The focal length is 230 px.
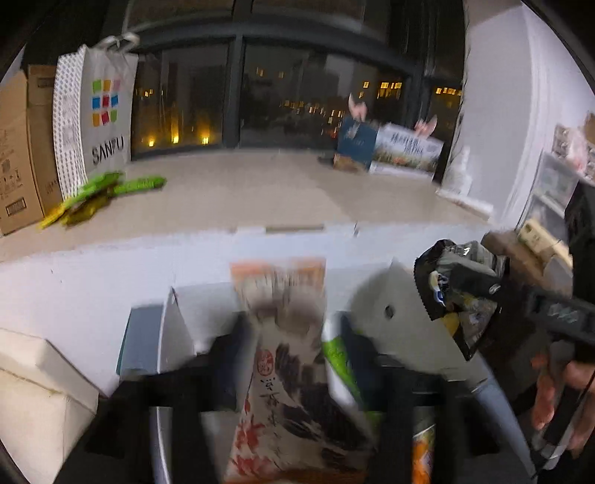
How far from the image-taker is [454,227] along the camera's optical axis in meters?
0.41

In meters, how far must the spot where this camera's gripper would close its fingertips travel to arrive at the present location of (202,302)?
0.14

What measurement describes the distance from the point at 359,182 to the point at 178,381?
543 mm

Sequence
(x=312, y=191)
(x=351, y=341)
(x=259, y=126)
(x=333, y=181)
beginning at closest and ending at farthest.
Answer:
1. (x=351, y=341)
2. (x=312, y=191)
3. (x=333, y=181)
4. (x=259, y=126)

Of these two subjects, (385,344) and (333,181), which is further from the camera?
(333,181)

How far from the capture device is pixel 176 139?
63.8 cm

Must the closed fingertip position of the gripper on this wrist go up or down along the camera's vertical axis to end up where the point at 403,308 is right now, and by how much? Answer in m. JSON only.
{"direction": "down", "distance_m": 0.033}

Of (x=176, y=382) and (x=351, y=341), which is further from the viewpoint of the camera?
(x=351, y=341)

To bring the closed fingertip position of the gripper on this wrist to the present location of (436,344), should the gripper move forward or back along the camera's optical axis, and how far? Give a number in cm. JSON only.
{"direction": "forward", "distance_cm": 8.8}

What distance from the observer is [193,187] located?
1.328 feet

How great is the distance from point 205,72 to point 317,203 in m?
0.62

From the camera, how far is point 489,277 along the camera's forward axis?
11.2 centimetres

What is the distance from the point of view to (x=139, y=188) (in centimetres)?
37.2

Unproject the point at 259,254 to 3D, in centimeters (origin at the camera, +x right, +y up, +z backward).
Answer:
(-4.7, 0.4, -31.6)

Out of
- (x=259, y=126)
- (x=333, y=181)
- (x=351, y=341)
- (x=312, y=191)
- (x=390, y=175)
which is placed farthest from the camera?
(x=259, y=126)

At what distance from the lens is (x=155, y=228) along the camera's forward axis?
0.917 feet

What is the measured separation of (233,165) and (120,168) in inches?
15.52

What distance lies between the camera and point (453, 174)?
0.58m

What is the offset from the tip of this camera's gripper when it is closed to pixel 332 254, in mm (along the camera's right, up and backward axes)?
(61, 41, -223)

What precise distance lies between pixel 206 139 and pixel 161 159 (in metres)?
0.17

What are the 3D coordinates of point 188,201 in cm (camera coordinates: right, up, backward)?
(-17.9, 9.7, -35.4)

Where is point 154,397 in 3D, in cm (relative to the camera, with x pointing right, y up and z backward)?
(-5.2, -5.2, -6.2)

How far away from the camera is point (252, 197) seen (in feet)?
1.26

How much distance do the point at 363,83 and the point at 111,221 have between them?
0.90 m

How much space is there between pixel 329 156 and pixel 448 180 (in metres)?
0.42

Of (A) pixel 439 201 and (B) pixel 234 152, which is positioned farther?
(B) pixel 234 152

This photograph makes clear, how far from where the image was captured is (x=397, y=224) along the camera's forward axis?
0.36 m
